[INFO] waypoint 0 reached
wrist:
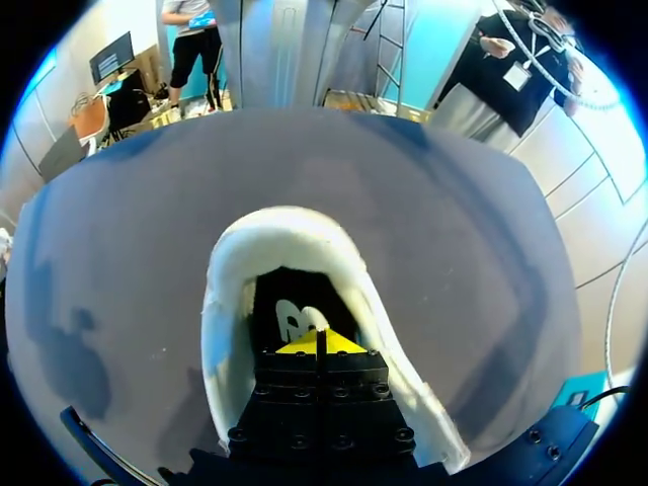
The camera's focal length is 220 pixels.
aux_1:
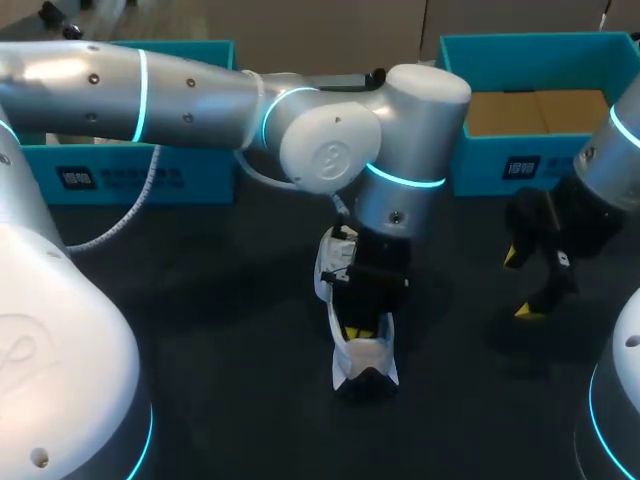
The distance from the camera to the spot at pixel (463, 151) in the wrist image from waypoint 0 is 32.3 cm.
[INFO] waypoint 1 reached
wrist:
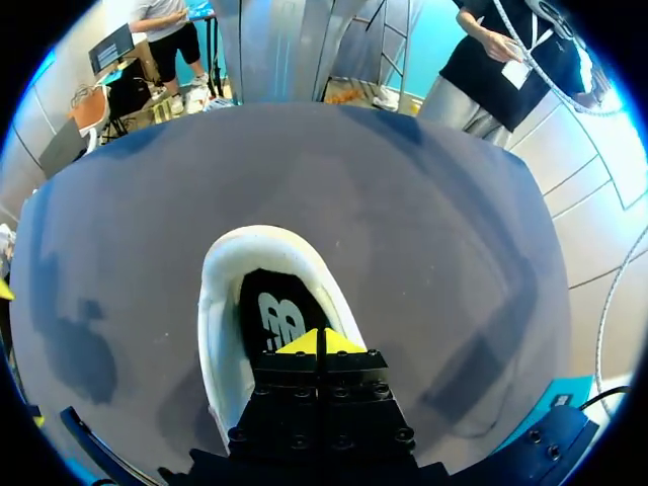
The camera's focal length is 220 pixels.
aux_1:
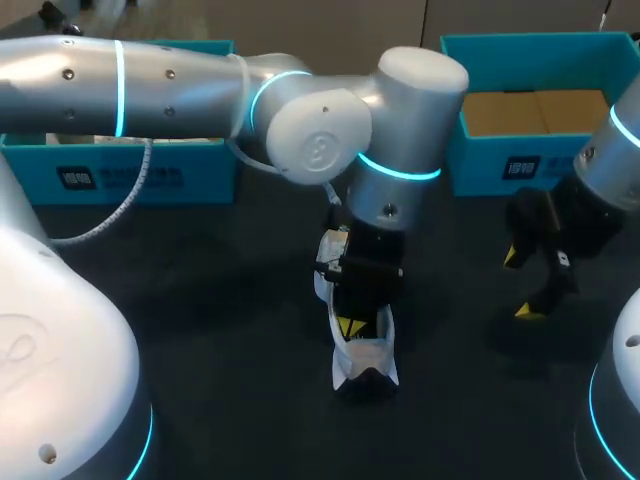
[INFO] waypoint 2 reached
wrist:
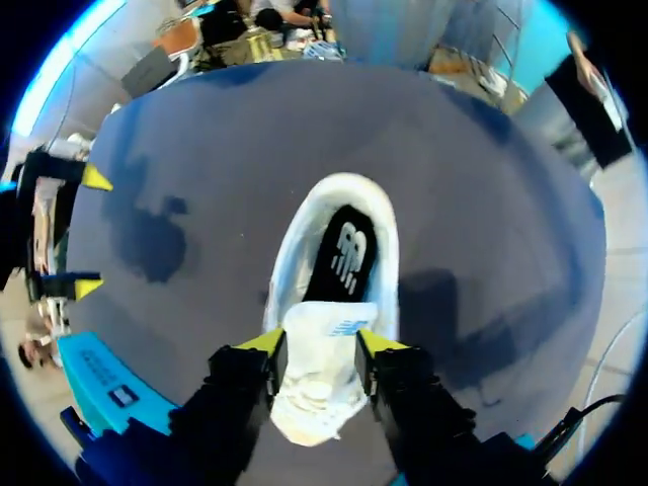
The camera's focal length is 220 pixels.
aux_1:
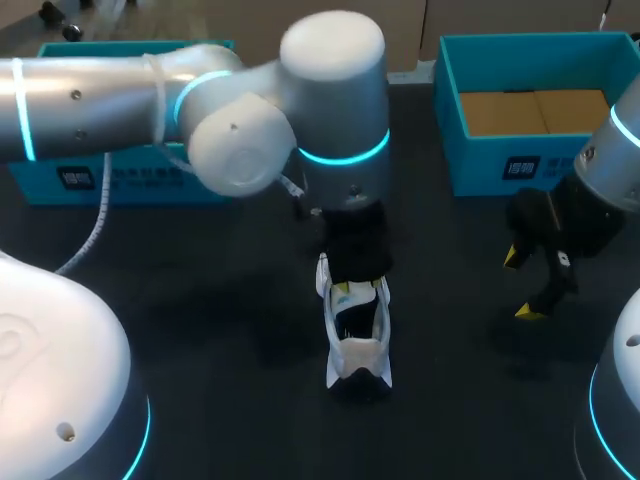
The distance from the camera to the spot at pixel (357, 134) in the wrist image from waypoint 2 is 24.1 cm.
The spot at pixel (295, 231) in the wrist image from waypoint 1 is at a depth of 20.8 cm.
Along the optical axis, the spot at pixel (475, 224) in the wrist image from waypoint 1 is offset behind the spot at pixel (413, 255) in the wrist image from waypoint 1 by 3.9 cm.
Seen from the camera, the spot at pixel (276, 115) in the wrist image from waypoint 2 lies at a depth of 25.2 cm.
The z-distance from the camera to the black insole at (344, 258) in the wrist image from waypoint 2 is 18.5 cm.
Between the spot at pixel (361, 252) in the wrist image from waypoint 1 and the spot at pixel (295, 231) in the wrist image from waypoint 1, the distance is 7.0 cm.
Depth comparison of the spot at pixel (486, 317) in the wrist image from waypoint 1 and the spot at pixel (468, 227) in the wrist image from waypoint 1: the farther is the spot at pixel (468, 227) in the wrist image from waypoint 1.
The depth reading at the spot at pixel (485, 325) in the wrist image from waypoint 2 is 21.1 cm.
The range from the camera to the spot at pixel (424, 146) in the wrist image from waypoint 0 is 29.2 cm.
